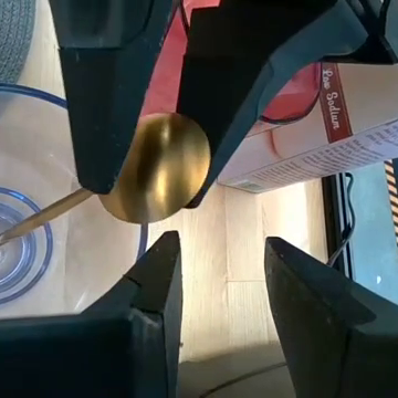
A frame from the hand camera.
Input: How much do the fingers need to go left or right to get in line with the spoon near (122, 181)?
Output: Roughly 0.032 meters left.
